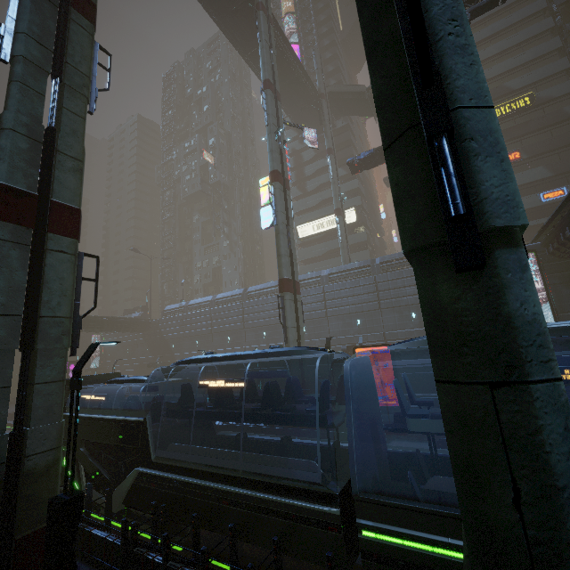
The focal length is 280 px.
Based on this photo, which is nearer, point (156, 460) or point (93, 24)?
point (156, 460)

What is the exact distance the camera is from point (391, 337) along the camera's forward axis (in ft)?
93.7

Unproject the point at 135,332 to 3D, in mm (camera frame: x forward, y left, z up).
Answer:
(50469, 26417, -8438)

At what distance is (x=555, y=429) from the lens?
157 centimetres

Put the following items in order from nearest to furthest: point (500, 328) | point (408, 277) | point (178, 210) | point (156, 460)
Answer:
point (500, 328) → point (156, 460) → point (408, 277) → point (178, 210)

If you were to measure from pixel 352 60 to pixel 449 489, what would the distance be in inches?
2990

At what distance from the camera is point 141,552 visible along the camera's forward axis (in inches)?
264

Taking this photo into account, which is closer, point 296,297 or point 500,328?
point 500,328

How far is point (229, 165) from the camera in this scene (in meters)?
65.2

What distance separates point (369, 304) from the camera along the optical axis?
30.2m

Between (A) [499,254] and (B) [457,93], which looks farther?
(B) [457,93]

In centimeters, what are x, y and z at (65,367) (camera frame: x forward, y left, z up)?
(842, 649, -243)

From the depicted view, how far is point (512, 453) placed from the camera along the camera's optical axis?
1.61m

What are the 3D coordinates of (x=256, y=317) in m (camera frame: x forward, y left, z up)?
(37.41, 3.68, -4.27)

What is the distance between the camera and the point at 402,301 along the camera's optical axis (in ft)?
93.6

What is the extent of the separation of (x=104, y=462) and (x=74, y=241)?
25.9ft

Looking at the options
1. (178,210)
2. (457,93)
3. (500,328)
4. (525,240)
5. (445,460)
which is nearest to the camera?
(500,328)

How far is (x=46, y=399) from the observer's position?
7.88 metres

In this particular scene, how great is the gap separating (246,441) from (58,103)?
527 inches

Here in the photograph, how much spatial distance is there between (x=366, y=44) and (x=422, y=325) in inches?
1123

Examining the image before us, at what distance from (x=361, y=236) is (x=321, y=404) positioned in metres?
39.8

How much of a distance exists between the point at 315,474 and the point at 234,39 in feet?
143

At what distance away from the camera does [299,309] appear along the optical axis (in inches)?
858
